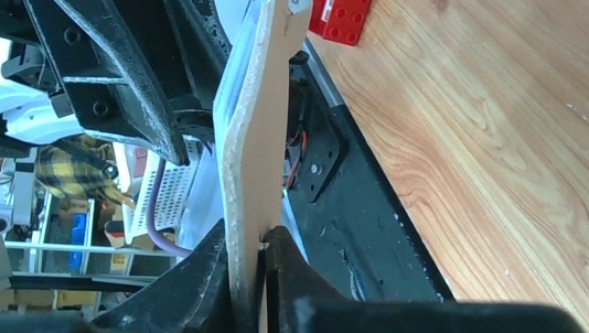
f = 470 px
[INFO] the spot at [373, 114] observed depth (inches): 15
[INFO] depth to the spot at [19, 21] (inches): 10
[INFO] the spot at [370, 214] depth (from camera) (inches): 14
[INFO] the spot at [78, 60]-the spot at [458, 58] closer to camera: spot at [78, 60]
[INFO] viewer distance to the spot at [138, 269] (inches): 164
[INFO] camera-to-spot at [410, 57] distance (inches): 13
